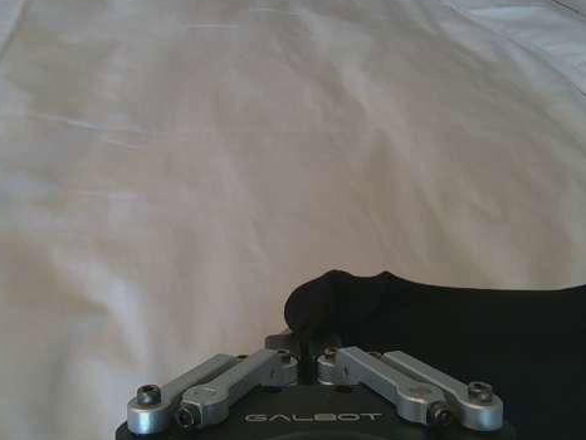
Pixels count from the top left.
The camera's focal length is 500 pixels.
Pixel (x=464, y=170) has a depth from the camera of 488 millimeters.
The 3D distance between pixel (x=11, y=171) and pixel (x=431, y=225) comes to 332 millimeters.
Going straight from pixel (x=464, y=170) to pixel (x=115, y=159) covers 324 millimeters.
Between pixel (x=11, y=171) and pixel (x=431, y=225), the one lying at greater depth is pixel (x=431, y=225).
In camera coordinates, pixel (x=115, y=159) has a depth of 402 millimeters.
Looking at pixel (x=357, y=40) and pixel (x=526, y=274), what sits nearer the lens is pixel (x=526, y=274).
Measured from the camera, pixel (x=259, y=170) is 430 millimeters away.
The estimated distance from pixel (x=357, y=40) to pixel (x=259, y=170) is 380 millimeters.
